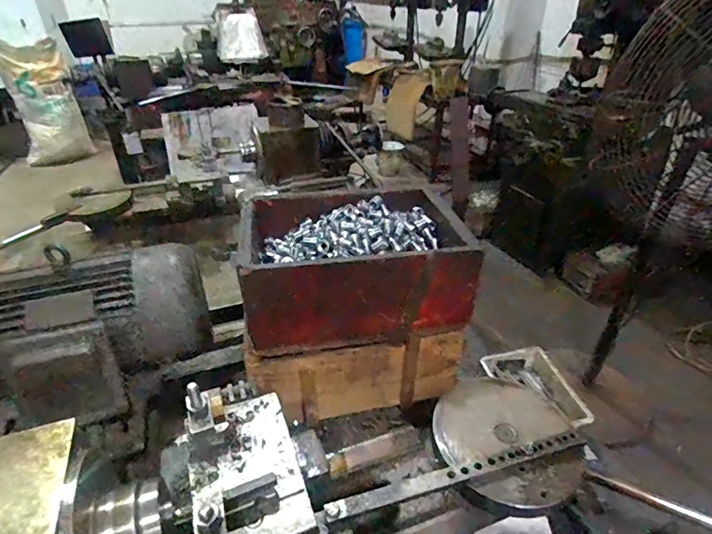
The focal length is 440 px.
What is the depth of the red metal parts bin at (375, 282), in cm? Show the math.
Edge pixels: (237, 280), (483, 249)
Real size ≈ 41.5 cm
Size in the image = √((483 - 237)² + (280 - 249)²) = 248 px
Distance from the camera = focal length × real size / size in the image = 440 × 41.5 / 248 = 73.6 cm
